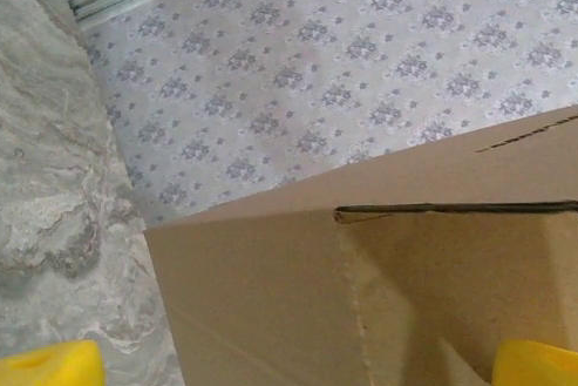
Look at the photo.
(1) Does the cardboard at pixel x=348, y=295 appear on the left or right relative to the tool tip? Tell me briefly.
Solution: Looks like right.
(2) find the forward offset of the cardboard from the fingertips along the gripper's pointing direction
(in mm) Roughly is fine. Tell me briefly.
Solution: 31 mm from the fingertips.
